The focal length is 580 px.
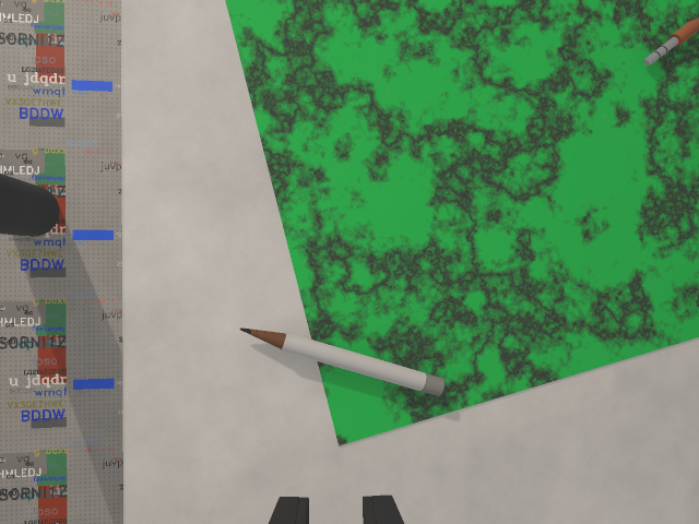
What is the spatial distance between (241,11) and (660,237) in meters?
0.352

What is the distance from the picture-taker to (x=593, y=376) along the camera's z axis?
1.448 ft

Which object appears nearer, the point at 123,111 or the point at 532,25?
the point at 123,111

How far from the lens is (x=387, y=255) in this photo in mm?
414

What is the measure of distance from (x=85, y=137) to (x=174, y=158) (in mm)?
733

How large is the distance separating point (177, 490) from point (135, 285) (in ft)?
0.469

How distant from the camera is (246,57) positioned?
39.8 cm

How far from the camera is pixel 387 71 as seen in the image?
414mm

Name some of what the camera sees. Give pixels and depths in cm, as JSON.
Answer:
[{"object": "plug", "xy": [675, 39], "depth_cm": 44.0}, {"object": "marker", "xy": [352, 360], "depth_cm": 39.8}]

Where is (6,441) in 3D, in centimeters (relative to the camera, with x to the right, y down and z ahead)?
(-60.0, 31.4, 100.0)

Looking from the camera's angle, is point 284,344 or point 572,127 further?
point 572,127

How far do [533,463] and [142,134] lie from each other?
14.44 inches

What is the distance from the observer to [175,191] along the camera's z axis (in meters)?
0.392

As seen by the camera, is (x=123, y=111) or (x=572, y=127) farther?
(x=572, y=127)

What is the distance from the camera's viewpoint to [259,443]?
0.402 metres

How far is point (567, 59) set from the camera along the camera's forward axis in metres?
0.435

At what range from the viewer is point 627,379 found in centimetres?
44.6

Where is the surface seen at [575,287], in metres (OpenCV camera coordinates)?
(0.169, 0.019, 0.437)
